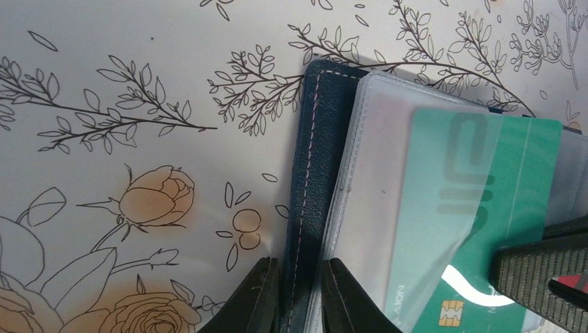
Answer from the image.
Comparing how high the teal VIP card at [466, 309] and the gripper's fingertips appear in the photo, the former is lower.
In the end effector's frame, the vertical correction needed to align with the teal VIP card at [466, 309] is 2.9 cm down.
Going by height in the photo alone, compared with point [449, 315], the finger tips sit higher.
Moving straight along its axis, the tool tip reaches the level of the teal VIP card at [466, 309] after 1.1 cm.
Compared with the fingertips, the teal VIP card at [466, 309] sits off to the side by 6.5 cm right.
